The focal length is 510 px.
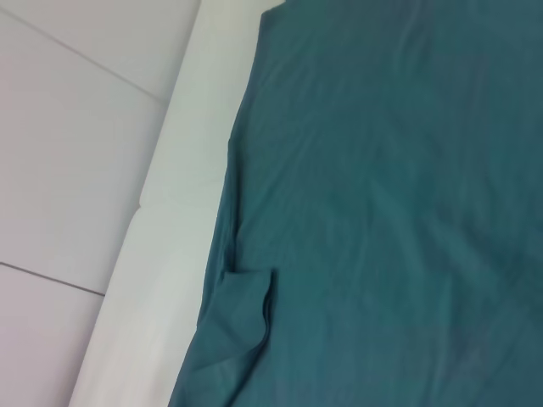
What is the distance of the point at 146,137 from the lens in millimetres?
955

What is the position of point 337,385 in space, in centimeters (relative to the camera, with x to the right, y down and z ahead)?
(4.6, 13.7, 39.4)

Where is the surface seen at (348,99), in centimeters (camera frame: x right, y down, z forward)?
(7.3, -10.8, 52.6)

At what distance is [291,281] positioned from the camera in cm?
48.4

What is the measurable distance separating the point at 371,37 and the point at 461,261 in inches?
11.24

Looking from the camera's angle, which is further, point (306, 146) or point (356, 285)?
point (306, 146)

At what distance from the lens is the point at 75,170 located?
34.20 inches

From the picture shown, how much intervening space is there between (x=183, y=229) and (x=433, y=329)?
443 mm

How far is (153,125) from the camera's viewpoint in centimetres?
96.9

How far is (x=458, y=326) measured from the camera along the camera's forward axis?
33.2 centimetres

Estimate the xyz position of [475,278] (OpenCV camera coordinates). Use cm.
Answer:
(12.9, 4.8, 33.6)

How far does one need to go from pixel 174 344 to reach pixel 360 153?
32.3 cm

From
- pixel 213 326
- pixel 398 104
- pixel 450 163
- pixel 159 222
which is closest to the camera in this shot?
pixel 450 163

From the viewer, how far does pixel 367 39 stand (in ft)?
1.773

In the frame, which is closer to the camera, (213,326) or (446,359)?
(446,359)

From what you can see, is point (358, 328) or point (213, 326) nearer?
point (358, 328)

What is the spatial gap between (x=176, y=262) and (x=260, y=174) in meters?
0.187

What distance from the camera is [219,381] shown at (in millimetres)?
498

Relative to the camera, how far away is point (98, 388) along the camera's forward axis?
2.410 ft

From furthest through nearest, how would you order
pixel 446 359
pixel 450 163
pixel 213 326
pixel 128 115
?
1. pixel 128 115
2. pixel 213 326
3. pixel 450 163
4. pixel 446 359

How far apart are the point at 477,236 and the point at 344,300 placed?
123 mm

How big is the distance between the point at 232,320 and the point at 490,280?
0.898 feet

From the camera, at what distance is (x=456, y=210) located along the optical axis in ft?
1.209
